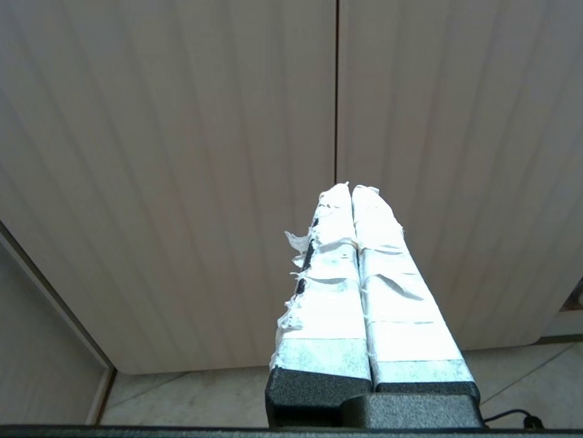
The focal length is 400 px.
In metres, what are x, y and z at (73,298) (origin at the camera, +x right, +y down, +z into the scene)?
(-0.337, 0.123, 0.637)

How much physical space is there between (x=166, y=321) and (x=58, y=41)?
1.486 feet

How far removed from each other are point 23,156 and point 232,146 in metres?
0.23

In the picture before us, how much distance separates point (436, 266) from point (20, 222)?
57.4 centimetres

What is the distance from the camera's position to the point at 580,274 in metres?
0.62

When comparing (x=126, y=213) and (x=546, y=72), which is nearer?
(x=546, y=72)

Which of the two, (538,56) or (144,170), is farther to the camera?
(144,170)

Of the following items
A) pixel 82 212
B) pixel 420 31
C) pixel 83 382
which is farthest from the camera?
pixel 83 382

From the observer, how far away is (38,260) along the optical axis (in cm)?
57.8

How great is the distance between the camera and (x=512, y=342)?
76.6 centimetres

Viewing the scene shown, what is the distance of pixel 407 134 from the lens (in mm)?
436

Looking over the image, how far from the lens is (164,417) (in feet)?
2.60

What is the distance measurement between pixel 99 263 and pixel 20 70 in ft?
0.91

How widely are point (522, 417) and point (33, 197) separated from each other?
88.9 centimetres

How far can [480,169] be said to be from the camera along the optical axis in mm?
472

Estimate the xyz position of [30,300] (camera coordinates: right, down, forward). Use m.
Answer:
(-0.415, 0.131, 0.658)

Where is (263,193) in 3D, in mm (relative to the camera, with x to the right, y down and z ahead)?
(-33, -30, 491)

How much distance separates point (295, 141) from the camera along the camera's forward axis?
44.0 centimetres

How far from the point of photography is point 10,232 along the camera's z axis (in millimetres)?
542

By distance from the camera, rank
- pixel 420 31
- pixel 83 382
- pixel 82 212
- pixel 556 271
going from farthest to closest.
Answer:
pixel 83 382 → pixel 556 271 → pixel 82 212 → pixel 420 31

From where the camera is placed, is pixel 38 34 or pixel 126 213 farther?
pixel 126 213

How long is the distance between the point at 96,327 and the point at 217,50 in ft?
1.76

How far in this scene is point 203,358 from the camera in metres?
0.77
